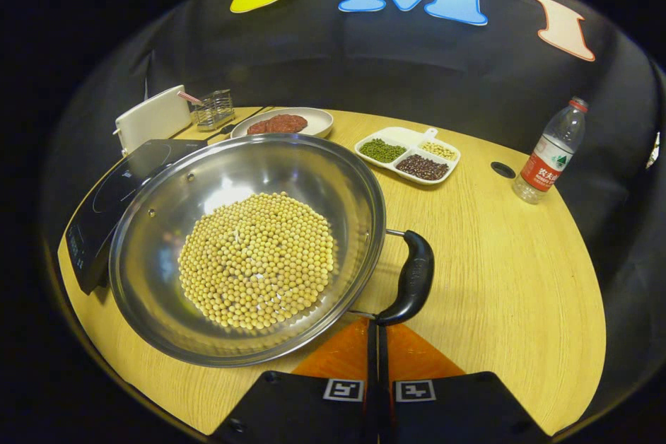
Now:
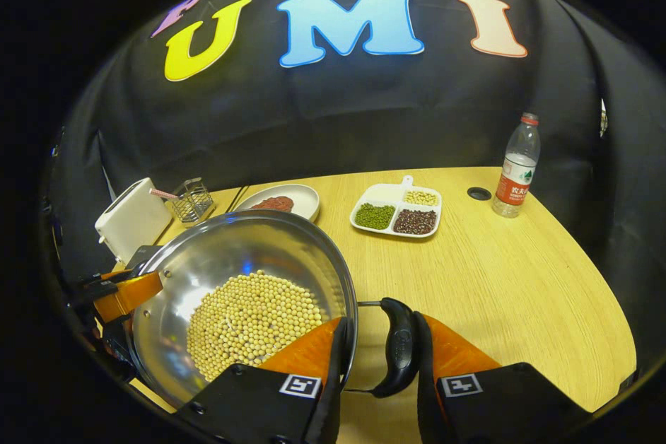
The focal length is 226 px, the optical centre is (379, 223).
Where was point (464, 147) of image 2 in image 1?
[502, 124]
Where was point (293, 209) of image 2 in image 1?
[307, 129]
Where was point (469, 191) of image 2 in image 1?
[493, 164]
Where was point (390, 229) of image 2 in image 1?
[393, 165]
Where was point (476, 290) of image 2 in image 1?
[461, 258]
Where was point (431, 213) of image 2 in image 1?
[443, 166]
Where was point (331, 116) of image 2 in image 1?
[375, 58]
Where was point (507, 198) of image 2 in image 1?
[532, 179]
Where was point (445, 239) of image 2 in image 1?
[448, 194]
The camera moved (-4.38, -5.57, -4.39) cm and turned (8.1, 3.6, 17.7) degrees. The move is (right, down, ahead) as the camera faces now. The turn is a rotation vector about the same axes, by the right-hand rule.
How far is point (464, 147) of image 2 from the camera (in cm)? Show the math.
Same point in image 1: (502, 124)
Lens distortion: too large to triangulate
Depth ≈ 58.2 cm
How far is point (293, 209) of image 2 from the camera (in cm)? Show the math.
Same point in image 1: (307, 129)
Lens distortion: too large to triangulate
Depth ≈ 47.4 cm
